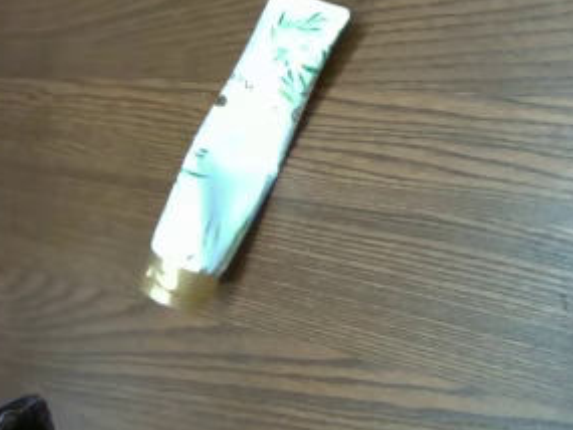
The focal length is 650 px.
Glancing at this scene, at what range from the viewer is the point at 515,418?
0.34 meters

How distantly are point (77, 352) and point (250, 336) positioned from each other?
0.17m

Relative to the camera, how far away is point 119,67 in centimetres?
52.4

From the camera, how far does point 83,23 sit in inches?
21.66

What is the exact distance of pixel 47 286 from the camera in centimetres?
56.5

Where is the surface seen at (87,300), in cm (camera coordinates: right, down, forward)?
(-15.4, 6.7, 53.8)

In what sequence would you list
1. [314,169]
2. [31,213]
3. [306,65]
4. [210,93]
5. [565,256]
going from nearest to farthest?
[565,256]
[306,65]
[314,169]
[210,93]
[31,213]

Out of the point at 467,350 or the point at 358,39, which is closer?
the point at 467,350

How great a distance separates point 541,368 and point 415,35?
20.4 cm

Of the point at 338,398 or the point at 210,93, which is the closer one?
the point at 338,398

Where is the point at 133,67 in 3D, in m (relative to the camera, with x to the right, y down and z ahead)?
(-0.115, -0.114, 0.515)

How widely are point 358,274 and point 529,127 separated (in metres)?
0.14

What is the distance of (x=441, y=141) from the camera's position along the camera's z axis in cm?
37.1

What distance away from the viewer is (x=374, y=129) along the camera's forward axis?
39.5 cm

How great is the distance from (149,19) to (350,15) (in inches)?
6.95

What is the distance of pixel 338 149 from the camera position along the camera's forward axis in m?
0.41

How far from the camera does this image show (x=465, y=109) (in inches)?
14.28

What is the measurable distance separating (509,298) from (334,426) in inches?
5.49

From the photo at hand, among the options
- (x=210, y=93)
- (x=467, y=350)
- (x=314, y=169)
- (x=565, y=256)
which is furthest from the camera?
(x=210, y=93)

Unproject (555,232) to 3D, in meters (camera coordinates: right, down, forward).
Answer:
(0.144, 0.009, 0.332)

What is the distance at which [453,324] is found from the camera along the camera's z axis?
36.5 centimetres

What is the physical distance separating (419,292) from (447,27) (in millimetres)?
156

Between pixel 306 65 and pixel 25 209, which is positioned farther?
pixel 25 209
